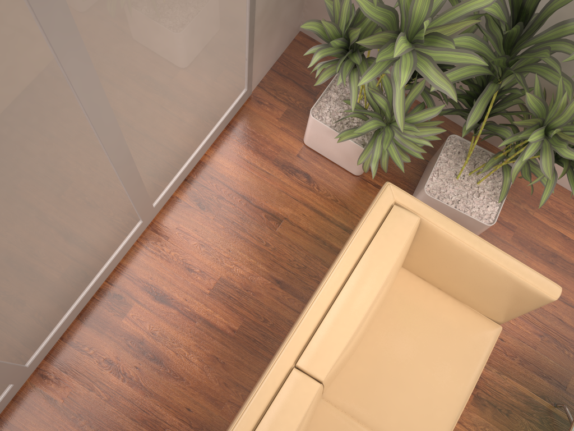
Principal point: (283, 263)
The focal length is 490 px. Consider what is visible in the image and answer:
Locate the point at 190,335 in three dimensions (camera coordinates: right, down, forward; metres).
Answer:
(-0.50, 0.38, 2.66)

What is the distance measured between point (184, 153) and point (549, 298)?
6.24 ft

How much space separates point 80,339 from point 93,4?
1.72m

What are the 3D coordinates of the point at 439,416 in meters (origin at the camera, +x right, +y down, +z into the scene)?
(0.71, 0.69, 2.24)

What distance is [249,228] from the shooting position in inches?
112

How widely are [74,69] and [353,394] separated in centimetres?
170

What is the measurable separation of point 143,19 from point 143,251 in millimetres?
1356

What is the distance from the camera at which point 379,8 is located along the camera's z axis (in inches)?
67.7

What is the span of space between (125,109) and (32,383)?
1.51m

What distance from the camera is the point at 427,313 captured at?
2376 millimetres

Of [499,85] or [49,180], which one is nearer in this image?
[49,180]

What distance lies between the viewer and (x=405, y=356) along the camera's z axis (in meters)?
2.30

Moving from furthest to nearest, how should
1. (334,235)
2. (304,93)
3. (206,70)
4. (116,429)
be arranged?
1. (304,93)
2. (334,235)
3. (116,429)
4. (206,70)

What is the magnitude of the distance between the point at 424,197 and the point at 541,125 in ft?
2.94

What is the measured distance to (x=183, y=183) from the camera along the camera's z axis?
290 cm

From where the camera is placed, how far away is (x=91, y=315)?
8.67ft

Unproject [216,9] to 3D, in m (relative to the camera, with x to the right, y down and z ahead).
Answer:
(-0.28, -1.07, 2.09)

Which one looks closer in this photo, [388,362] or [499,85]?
[499,85]

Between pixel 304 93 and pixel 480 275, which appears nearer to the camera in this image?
pixel 480 275

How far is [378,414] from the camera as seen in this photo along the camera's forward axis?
223 centimetres

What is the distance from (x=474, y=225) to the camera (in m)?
2.72

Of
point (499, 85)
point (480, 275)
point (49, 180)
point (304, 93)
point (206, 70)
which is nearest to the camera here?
point (49, 180)

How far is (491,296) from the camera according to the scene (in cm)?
225
